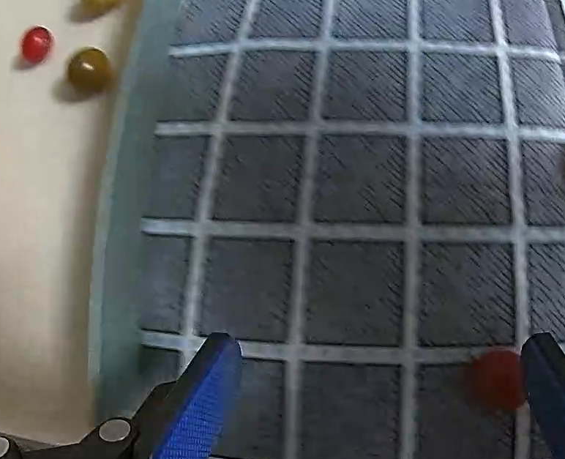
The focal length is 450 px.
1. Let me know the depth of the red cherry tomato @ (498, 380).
Roughly 0.126 meters.
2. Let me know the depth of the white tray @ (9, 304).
Roughly 0.177 meters.
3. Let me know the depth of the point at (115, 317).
Roughly 0.144 meters.
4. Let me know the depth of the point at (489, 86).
Roughly 0.167 meters.
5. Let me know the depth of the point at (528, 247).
Roughly 0.145 meters.
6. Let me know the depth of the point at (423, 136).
Roughly 0.166 meters.
